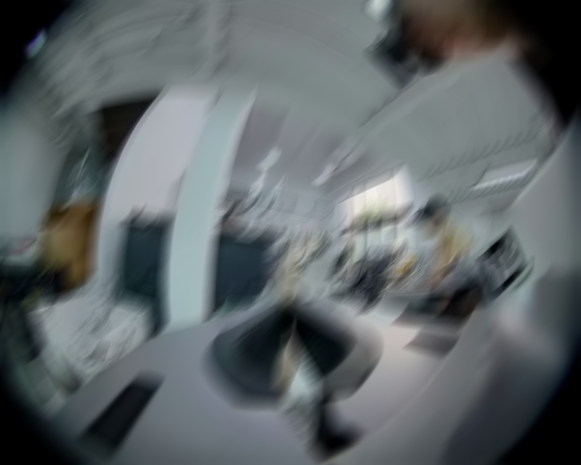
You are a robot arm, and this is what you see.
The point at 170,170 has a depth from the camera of 1.26 m.
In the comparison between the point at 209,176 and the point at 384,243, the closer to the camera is the point at 209,176.
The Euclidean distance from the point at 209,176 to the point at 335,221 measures 6.90 m.
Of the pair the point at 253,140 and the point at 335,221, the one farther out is the point at 335,221.
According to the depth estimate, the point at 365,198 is 5.71 m from the camera.
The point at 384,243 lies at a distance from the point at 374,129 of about 4.72 m.
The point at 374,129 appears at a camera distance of 1.25 m.
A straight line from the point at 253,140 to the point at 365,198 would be 5.46 m long.
